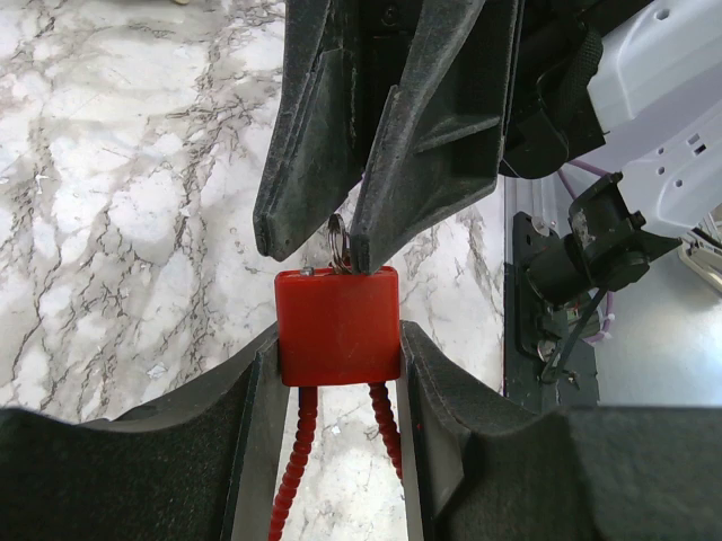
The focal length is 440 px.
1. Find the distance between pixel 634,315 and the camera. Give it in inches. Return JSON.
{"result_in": 22.7}
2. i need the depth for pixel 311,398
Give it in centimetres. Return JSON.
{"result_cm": 12.2}
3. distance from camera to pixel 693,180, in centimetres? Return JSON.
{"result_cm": 33.6}
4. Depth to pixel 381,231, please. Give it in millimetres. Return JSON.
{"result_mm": 105}
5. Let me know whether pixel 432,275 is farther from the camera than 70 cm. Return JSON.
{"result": false}
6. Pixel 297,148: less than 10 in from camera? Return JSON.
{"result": true}
